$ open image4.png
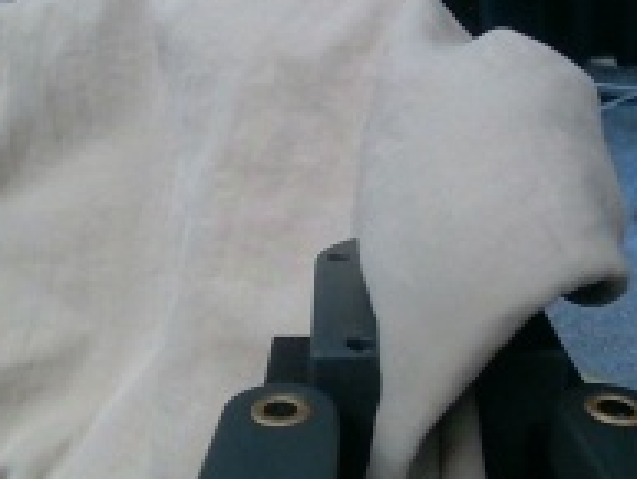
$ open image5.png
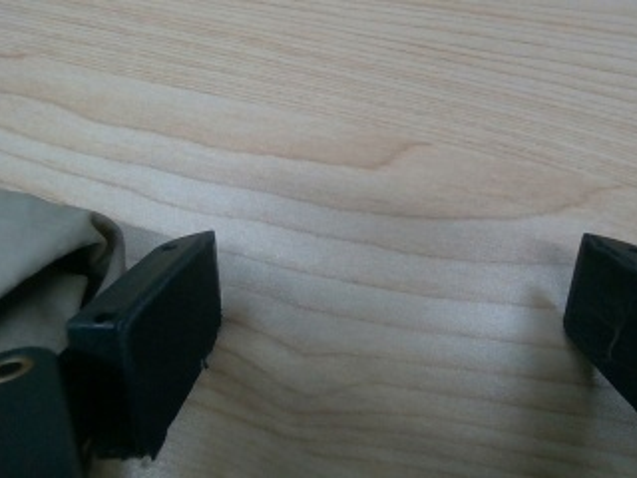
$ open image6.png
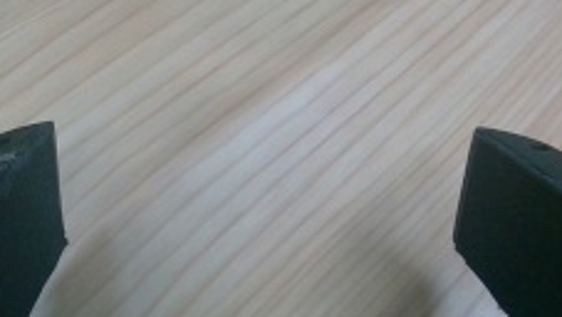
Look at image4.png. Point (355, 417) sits 8.0 centimetres from the camera.
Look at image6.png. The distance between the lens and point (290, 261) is 11.2 centimetres.
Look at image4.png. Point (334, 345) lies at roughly 8.2 centimetres from the camera.
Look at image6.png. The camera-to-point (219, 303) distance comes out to 10.6 centimetres.
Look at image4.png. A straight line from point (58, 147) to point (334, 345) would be 12.4 centimetres long.
